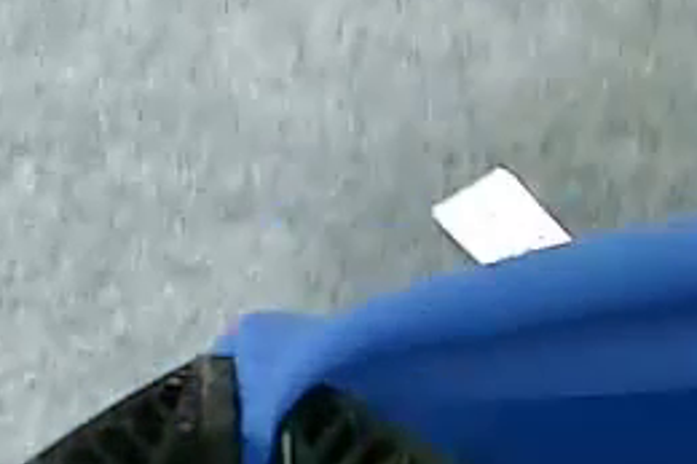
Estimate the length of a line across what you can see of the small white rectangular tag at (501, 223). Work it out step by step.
True size ~ 2.1 cm
Endpoints: (467, 254), (533, 195)
Apparent size = sqrt((533 - 467)**2 + (254 - 195)**2) = 89 px
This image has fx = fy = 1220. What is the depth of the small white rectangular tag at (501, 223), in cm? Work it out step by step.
Distance from the camera = focal length * true size / apparent size = 1220 * 2.1 / 89 = 28.8 cm
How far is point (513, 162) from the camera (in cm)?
28.4
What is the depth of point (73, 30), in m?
0.286
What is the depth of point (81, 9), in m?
0.287
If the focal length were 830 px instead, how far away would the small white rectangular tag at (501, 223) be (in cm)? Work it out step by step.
Distance from the camera = focal length * true size / apparent size = 830 * 2.1 / 89 = 19.6 cm
